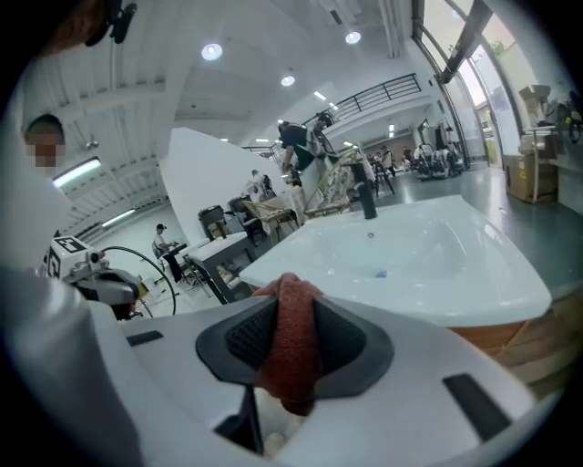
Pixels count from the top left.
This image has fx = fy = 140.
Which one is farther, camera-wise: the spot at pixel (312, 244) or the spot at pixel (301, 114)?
The spot at pixel (301, 114) is the farther one.
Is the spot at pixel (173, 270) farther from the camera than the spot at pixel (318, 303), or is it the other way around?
The farther one is the spot at pixel (173, 270).
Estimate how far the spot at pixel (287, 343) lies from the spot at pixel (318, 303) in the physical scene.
It comes to 4.2 cm.
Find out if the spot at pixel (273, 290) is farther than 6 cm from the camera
yes
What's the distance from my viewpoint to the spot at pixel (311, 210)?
Looks like 86.4 cm.
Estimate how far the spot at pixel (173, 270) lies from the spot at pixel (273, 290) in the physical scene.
I get 410.2 cm.
